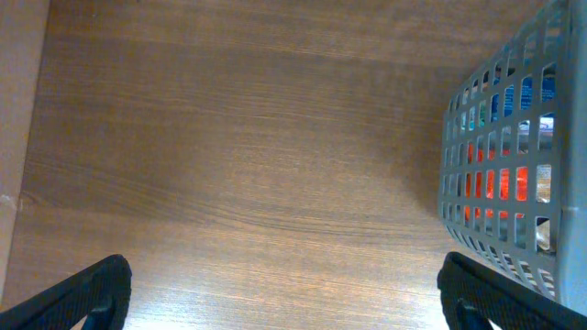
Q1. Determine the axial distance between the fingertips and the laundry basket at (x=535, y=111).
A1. 12.2 cm

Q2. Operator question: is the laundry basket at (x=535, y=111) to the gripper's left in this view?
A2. Nope

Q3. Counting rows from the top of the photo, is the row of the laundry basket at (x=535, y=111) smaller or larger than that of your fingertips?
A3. Smaller

